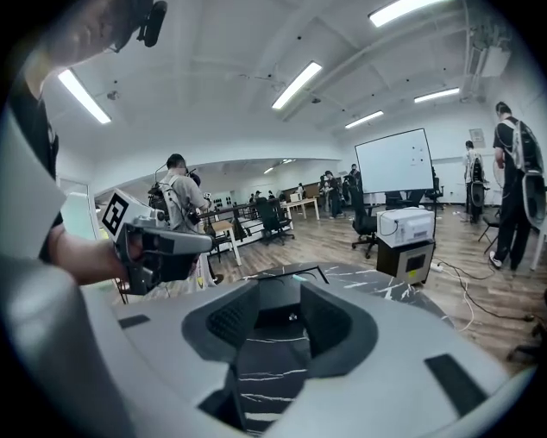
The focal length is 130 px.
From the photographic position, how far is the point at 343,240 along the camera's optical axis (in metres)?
2.32

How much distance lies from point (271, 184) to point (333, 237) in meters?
3.56

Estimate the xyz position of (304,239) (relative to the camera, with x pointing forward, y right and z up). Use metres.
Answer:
(2.937, 0.707, -0.472)

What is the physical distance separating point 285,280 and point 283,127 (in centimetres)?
434.9

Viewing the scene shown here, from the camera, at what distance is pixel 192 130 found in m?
2.51

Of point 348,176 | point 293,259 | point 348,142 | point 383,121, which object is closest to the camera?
point 348,176

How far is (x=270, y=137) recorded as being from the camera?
3.34 meters

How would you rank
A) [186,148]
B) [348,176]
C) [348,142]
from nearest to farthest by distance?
[348,176] → [186,148] → [348,142]

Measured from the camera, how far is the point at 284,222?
10.064 feet

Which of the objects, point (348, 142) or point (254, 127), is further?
point (348, 142)

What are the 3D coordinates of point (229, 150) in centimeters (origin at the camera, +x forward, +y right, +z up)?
(289.4, -110.3, 168.3)

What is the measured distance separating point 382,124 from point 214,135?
17.176ft

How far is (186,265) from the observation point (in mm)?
187

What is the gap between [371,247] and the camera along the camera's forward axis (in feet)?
5.33

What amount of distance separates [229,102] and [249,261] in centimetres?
386.4

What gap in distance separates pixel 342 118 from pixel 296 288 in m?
5.31

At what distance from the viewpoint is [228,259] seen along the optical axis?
2.63 metres

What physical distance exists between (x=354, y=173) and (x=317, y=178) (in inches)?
56.02

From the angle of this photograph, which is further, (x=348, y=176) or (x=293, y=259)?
(x=293, y=259)

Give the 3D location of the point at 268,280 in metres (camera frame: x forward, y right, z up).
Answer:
(0.422, -0.017, -0.212)

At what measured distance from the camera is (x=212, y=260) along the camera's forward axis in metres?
2.70

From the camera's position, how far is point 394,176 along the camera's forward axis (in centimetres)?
154.4

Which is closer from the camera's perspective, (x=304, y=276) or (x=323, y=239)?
(x=304, y=276)
